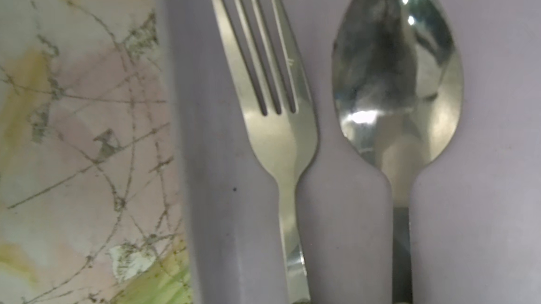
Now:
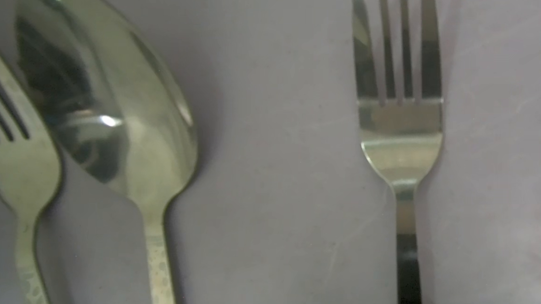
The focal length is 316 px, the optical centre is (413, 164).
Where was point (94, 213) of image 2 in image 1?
[342, 182]
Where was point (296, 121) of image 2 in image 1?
[540, 106]
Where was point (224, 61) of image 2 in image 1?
[482, 49]
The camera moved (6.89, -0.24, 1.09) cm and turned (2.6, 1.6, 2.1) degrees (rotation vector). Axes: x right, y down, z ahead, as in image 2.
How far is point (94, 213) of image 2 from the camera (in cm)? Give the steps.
Match in image 1: (342, 182)
Lens distortion: small
Corrected for the turn = (342, 182) rotated by (-2.6, -1.6, -2.1) degrees = (333, 199)
Parallax in x = 333 - 94 = 239 px
Pixels from centre = 333 - 413 = -80 px
Depth = (focal length * move right - pixels from centre * move ahead) / parallax = (316 * 6.89 - (-80) * 1.09) / 239 = (2177.24 - (-87.2)) / 239 = 2264.44 / 239 = 9.5 cm
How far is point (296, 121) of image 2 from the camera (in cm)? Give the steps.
Match in image 1: (540, 106)
Lens distortion: small
Corrected for the turn = (540, 106) rotated by (-2.6, -1.6, -2.1) degrees = (527, 117)
Parallax in x = 527 - 296 = 231 px
Pixels from centre = 527 - 413 = 114 px
Depth = (focal length * move right - pixels from centre * move ahead) / parallax = (316 * 6.89 - 114 * 1.09) / 231 = (2177.24 - 124.26) / 231 = 2052.98 / 231 = 8.9 cm
